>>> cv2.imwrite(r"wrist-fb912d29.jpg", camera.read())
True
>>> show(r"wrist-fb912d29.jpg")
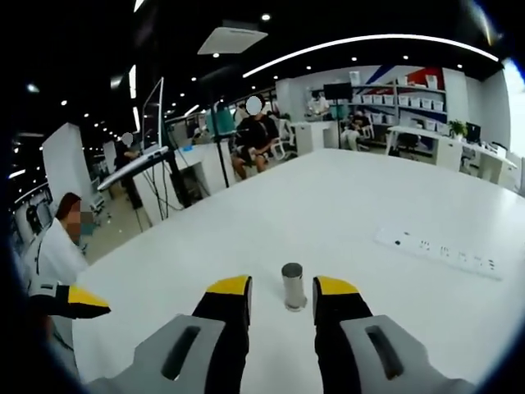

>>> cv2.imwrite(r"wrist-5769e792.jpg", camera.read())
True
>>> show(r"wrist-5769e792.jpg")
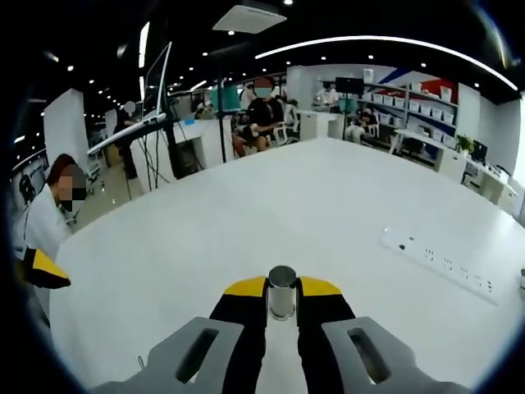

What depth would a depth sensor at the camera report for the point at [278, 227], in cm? 25 cm.
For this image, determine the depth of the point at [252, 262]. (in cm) 20 cm.
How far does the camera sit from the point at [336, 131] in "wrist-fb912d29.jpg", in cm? 356 cm.
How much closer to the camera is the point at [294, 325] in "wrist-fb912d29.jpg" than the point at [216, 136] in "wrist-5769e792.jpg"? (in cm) 167 cm.
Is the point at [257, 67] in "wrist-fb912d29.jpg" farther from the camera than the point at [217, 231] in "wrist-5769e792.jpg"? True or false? True.
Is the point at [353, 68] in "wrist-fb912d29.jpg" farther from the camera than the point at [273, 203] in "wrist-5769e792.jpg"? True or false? True.
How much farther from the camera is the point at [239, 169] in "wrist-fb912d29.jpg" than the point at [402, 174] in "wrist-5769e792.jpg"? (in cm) 174 cm.
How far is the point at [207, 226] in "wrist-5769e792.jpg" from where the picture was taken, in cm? 25 cm.
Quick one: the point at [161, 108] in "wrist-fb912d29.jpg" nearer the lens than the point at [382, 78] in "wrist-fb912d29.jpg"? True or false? True.
